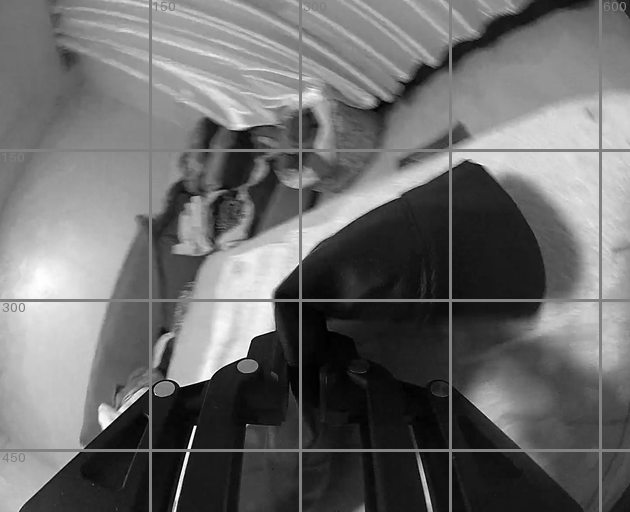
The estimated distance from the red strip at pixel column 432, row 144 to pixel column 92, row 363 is 9.0 ft.
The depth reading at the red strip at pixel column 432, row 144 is 2.9 ft.
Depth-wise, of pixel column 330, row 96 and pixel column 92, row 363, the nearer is pixel column 330, row 96.
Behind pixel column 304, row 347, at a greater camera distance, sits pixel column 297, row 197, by 4.7 ft.
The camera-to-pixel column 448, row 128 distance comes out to 2.8 ft.
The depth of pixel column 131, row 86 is 5.3 ft.
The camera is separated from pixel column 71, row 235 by 5.1 ft.
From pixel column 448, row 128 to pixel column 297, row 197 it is 3.0 ft.
